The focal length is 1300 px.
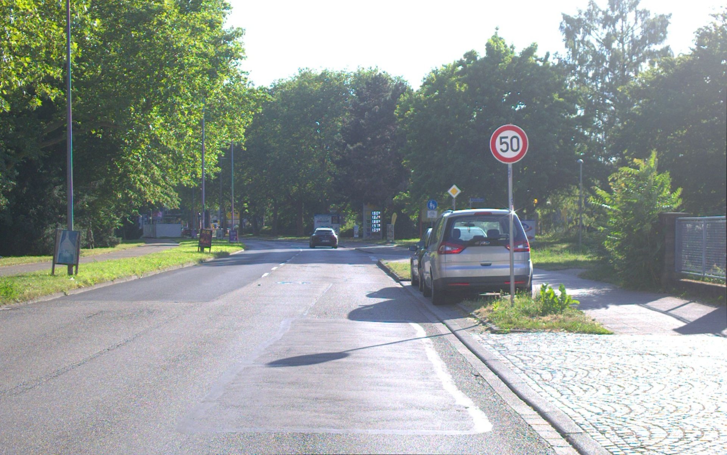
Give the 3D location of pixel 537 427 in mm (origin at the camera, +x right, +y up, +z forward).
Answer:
(1283, -1470, 9419)

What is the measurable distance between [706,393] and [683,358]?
2682 mm

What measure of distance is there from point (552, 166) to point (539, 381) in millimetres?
64832

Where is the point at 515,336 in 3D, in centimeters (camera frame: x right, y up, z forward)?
(196, -144, 1656)

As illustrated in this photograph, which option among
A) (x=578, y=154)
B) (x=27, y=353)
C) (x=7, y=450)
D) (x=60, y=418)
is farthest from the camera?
(x=578, y=154)

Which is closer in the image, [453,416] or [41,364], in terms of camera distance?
[453,416]

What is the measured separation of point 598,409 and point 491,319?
29.1 feet

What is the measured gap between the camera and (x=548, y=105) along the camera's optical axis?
76.9m

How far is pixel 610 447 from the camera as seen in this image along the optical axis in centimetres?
844

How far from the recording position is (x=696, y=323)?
17.6m

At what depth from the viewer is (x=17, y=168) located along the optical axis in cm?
4960

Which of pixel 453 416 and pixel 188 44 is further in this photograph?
pixel 188 44

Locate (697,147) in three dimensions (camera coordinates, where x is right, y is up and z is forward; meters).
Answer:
(13.47, 3.00, 51.99)

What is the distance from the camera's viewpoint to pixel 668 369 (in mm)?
12574

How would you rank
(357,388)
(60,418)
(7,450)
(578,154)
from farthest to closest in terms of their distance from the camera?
(578,154) > (357,388) > (60,418) > (7,450)

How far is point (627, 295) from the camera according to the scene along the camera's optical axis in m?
23.3

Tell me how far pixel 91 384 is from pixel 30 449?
3.38 m

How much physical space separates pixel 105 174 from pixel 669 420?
64.2 m

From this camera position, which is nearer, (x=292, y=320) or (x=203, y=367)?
(x=203, y=367)

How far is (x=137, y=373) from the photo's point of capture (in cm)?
1250

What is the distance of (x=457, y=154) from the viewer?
78050mm

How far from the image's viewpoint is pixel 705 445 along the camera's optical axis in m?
8.47

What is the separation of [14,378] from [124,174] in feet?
197
